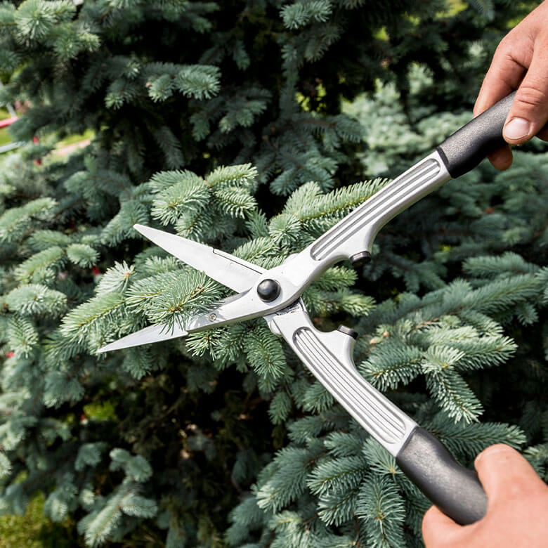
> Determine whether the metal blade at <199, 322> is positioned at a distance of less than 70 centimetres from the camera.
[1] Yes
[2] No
1
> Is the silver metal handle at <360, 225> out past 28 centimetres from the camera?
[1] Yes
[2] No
1
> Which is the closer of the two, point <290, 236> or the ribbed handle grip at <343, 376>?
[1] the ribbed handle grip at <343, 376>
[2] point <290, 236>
1
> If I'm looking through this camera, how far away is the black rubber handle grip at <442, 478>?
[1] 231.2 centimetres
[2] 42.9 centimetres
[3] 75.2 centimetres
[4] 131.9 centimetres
2
